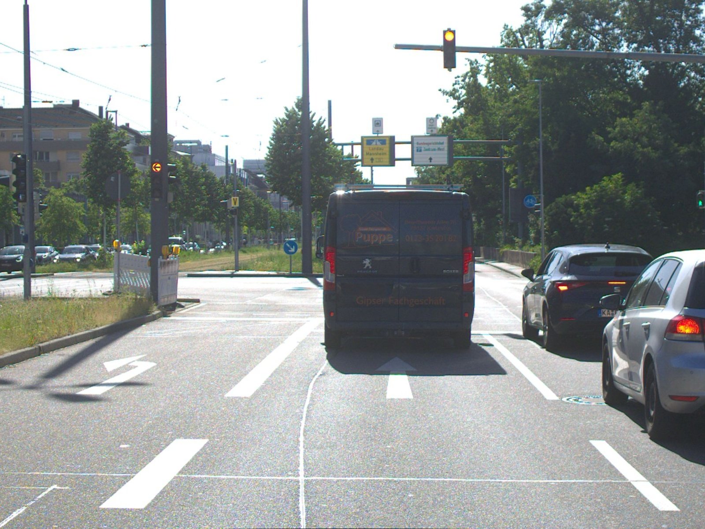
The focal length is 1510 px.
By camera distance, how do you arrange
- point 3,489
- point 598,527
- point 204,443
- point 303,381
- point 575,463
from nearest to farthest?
point 598,527 → point 3,489 → point 575,463 → point 204,443 → point 303,381

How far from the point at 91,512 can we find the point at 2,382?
7606 millimetres

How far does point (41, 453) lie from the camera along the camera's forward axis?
1080 cm

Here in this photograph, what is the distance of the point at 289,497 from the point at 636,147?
63438 millimetres

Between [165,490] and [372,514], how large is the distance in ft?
4.61

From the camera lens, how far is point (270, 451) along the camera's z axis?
10918mm

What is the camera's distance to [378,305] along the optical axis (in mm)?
20063

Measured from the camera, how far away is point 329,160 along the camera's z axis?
68.8 meters

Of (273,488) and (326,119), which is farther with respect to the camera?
(326,119)

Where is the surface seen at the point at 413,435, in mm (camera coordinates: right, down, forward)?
(478, 1336, 11904)

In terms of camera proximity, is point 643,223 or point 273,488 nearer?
point 273,488

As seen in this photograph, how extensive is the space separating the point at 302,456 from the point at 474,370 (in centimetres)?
713

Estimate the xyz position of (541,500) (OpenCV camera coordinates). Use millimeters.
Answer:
(1125, 1396, 9012)

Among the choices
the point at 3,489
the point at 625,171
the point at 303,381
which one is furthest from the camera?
the point at 625,171

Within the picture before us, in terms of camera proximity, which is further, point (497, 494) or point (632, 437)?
point (632, 437)

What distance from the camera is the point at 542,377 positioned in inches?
669

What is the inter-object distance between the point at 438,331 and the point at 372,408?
20.5 feet

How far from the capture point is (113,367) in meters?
17.6

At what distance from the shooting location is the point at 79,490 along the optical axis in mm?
9173

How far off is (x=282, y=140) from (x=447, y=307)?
4922cm

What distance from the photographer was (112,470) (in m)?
10.0

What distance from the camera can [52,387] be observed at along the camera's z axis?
1510cm

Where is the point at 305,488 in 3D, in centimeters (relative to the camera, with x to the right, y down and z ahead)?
(-29, 137, 933)
